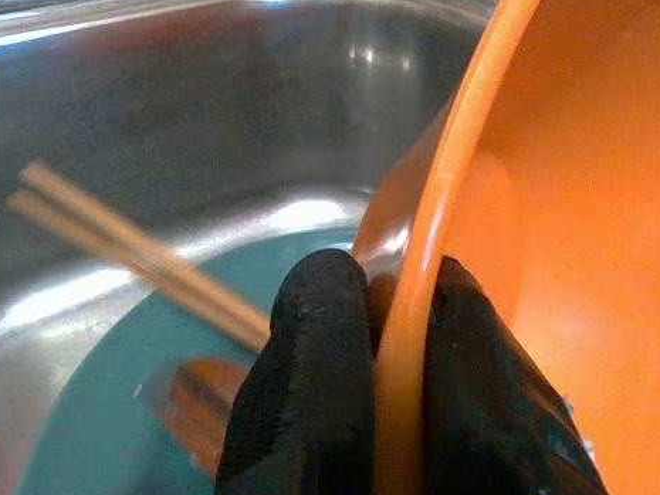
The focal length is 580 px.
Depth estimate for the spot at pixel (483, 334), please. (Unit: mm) about 68 millimeters
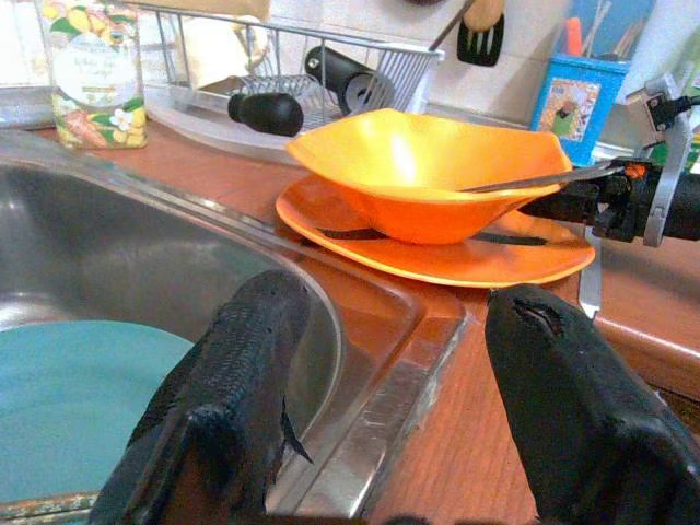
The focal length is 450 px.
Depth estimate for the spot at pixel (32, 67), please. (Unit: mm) about 449 millimeters
